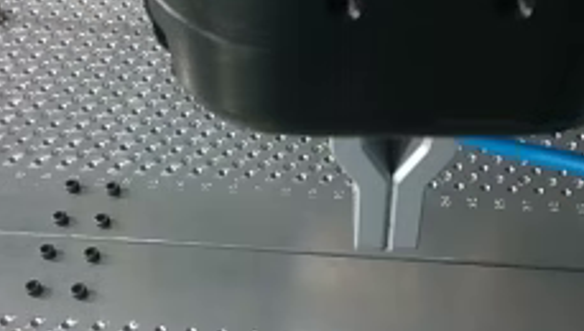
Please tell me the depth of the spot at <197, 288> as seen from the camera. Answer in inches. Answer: 20.6 inches
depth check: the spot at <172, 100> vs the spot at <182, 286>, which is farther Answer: The spot at <172, 100>
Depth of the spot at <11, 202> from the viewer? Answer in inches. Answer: 22.7 inches
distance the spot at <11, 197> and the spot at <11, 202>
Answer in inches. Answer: 0.2 inches
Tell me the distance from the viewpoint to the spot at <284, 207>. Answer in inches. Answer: 22.4 inches
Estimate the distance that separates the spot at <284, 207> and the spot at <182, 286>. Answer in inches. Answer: 3.8 inches
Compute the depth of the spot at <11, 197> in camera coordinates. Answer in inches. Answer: 22.8 inches
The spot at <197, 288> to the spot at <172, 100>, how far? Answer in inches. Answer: 7.5 inches
